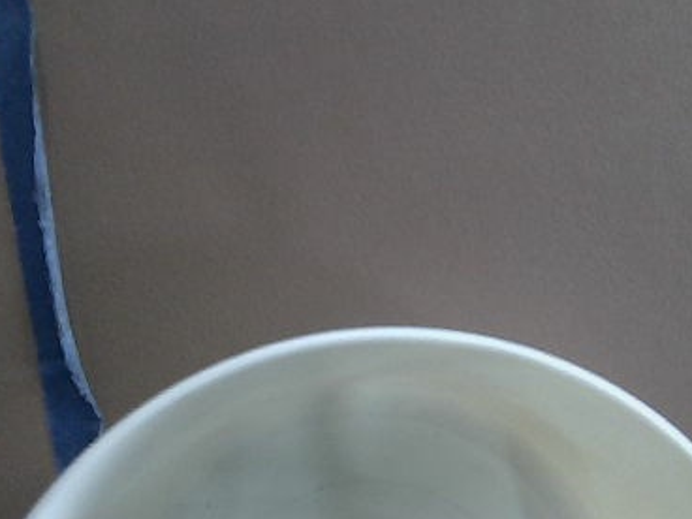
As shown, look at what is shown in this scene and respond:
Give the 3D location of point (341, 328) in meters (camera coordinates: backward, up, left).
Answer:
(-0.165, -0.013, 0.001)

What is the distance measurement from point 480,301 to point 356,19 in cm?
5.8

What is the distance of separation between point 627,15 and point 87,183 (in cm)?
10.7

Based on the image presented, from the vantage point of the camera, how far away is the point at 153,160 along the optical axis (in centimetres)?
16.5

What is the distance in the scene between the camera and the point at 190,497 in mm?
158

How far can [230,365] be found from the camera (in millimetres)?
159

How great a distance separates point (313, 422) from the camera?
0.522ft

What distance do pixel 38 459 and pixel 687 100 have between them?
14.1 centimetres

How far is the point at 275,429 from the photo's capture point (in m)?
0.158

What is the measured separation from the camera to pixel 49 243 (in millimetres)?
163

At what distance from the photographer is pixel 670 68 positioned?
0.560 feet

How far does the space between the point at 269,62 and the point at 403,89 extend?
0.026 meters

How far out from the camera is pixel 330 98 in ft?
0.548

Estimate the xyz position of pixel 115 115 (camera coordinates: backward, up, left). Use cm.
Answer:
(-16.5, 2.7, 4.3)

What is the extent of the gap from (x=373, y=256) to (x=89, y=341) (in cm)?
5.6

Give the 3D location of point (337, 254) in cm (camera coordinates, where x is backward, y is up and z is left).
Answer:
(-16.6, 0.1, 0.2)

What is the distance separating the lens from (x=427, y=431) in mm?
161

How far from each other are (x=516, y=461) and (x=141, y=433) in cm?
6.9
